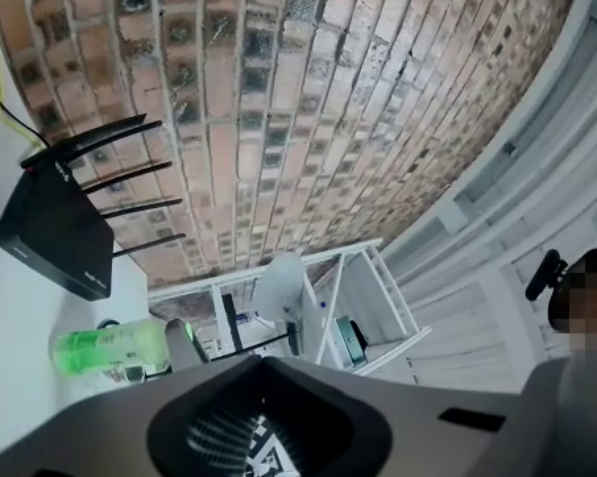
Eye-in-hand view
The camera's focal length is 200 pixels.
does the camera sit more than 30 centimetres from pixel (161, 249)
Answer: Yes
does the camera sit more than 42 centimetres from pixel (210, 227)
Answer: Yes
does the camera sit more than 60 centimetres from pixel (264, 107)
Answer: No
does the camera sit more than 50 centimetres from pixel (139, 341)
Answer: No
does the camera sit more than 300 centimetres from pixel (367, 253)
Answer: No
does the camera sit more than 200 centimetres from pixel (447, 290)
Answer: No
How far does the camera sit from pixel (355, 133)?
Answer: Around 53.6 centimetres.
